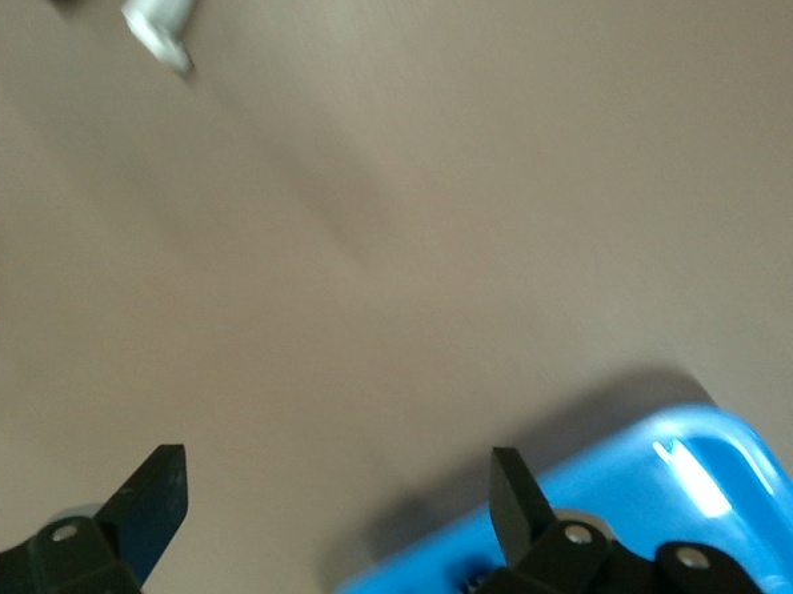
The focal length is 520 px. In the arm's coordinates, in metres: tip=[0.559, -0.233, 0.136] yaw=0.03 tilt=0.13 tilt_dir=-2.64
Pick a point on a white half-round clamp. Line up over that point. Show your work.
White half-round clamp: pixel (157, 8)
Where the gripper would land: (382, 350)
Offset right in the image ≈ -0.111 m
Offset up in the image ≈ 0.189 m
Image right, in the arm's axes = (cos(yaw), sin(yaw)) = (cos(0.03), sin(0.03)) = (1.000, 0.030)
Image up, in the arm's axes = (-sin(yaw), cos(yaw)) = (-0.030, 1.000)
Move = offset right × image right + offset up × image up = -0.111 × (1.000, 0.030) + 0.189 × (-0.030, 1.000) = (-0.117, 0.186) m
Goal = tip + move = (0.559, -0.233) + (-0.117, 0.186) = (0.442, -0.047) m
Distance to move = √((-0.117)² + 0.186²) = 0.220 m
Already lined up (within 0.02 m)? 0.220 ≥ 0.02, so no
